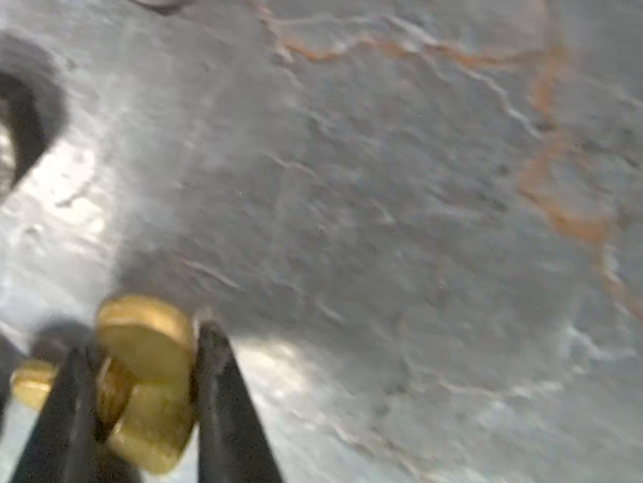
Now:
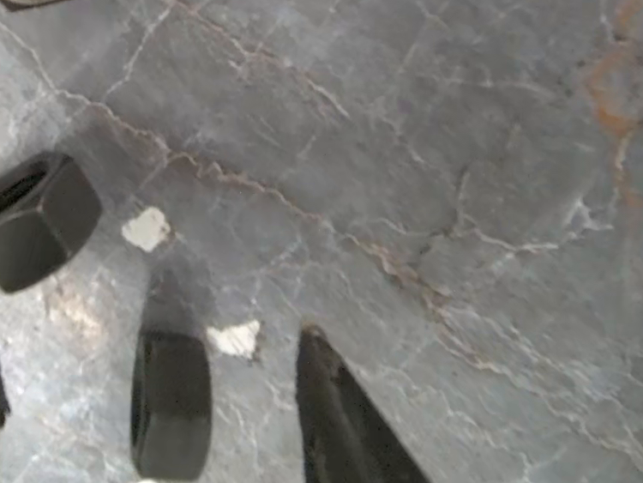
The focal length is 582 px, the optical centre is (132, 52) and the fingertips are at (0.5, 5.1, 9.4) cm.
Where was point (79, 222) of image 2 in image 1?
out of view
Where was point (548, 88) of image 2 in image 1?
[469, 208]
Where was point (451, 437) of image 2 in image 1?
out of view
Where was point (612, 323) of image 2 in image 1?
out of view
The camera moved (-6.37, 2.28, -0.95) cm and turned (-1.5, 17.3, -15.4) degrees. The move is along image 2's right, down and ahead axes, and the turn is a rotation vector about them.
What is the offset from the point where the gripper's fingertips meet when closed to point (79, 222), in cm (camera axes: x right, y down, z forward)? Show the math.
Match in image 1: out of view, so can't triangulate
Depth by eye ~ 9.4 cm
Right of the camera ~ -0.9 cm
Down from the camera ~ 2.6 cm
From the fingertips = (right, down, depth) - fingertips = (-0.9, 2.6, 9.4) - (0.5, 5.1, 9.4) = (-1.4, -2.5, 0.0) cm
Between the fingers? no
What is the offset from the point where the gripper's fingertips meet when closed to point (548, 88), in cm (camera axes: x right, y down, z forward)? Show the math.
Match in image 1: (469, 208)
Lens distortion: small
Without the rotation = (469, 208) rotated by (1.5, -17.3, 15.4) degrees = (221, 229)
Parallax in x = 221 - 548 = -327 px
Pixels from centre = 221 - 132 = 89 px
Depth = (focal length * move right - pixels from centre * move ahead) / parallax = (582 * (-6.37) - 89 * (-0.95)) / (-327) = (-3707.34 - (-84.55)) / (-327) = -3622.79 / (-327) = 11.1 cm
Right of the camera = (x - centre x) * depth / focal length = (548 - 132) * 11.1 / 582 = 7.9 cm
Down from the camera = (y - centre y) * depth / focal length = (88 - 52) * 11.1 / 582 = 0.7 cm
From the fingertips = (right, down, depth) - fingertips = (7.9, 0.7, 11.1) - (0.5, 5.1, 9.4) = (7.4, -4.4, 1.7) cm
Between the fingers? no
